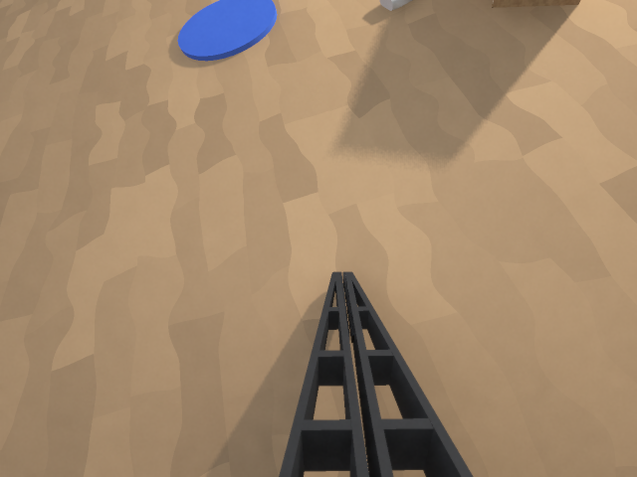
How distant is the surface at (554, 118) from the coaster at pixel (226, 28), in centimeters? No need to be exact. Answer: It's about 26 centimeters.
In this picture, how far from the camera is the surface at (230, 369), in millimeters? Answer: Estimated at 132 millimeters.
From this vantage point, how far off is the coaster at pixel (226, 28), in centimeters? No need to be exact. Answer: Approximately 26 centimeters.
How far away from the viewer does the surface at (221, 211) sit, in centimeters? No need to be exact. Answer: About 17 centimeters from the camera.
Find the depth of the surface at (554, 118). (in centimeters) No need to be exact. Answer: About 16 centimeters.
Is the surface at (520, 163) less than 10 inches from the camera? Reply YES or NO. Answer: YES
